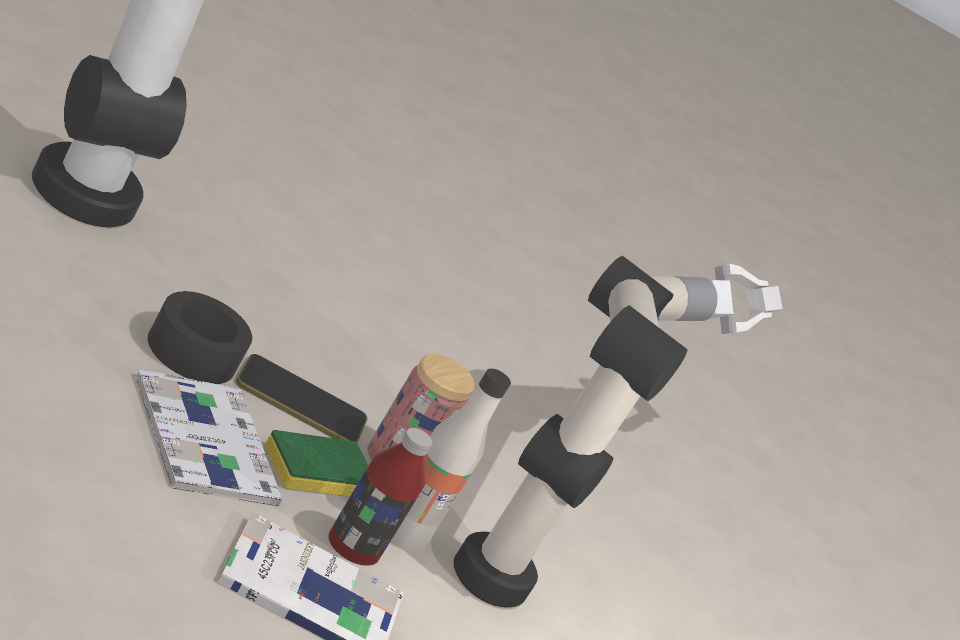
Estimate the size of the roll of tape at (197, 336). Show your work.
Physical size: about 10.9 cm
Edge pixels: (157, 316), (242, 359)
Size in the image = sqrt((242 - 157)^2 + (359 - 316)^2) = 95 px
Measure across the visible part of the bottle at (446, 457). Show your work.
Physical size: about 5.4 cm
Edge pixels: (430, 447), (471, 473)
Size in the image = sqrt((471 - 430)^2 + (473 - 447)^2) = 49 px
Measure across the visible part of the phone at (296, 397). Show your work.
Physical size: about 15.6 cm
Edge pixels: (243, 368), (361, 432)
Size in the image = sqrt((361 - 243)^2 + (432 - 368)^2) = 134 px
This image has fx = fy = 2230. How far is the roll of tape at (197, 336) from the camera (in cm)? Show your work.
Distance from the camera = focal length * physical size / size in the image = 2230 * 10.9 / 95 = 255.9 cm
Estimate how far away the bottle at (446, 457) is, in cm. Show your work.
Distance from the camera = focal length * physical size / size in the image = 2230 * 5.4 / 49 = 245.8 cm
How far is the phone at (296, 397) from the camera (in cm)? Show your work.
Distance from the camera = focal length * physical size / size in the image = 2230 * 15.6 / 134 = 259.6 cm
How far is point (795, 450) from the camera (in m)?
3.148
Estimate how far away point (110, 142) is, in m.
2.670
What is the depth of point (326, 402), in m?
2.628
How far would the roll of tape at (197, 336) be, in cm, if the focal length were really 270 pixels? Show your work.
Distance from the camera = focal length * physical size / size in the image = 270 * 10.9 / 95 = 31.0 cm
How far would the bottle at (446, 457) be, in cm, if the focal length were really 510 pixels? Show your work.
Distance from the camera = focal length * physical size / size in the image = 510 * 5.4 / 49 = 56.2 cm
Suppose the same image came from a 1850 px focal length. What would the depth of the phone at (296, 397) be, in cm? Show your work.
Distance from the camera = focal length * physical size / size in the image = 1850 * 15.6 / 134 = 215.4 cm
